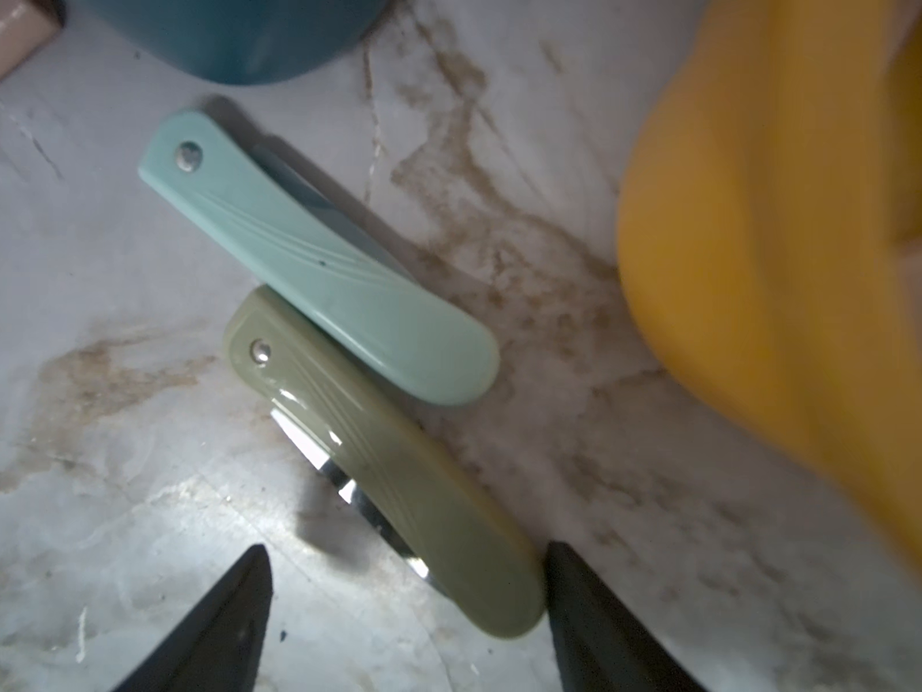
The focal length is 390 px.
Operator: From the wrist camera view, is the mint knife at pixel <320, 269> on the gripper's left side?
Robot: Yes.
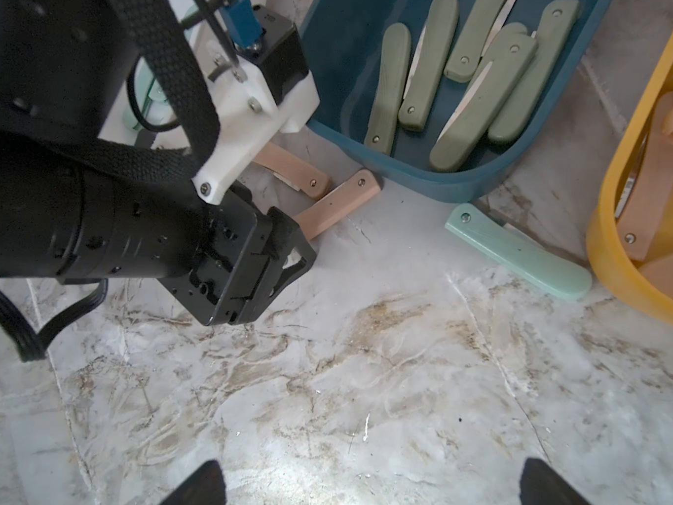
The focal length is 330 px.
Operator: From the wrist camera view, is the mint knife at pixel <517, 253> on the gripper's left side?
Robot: No.
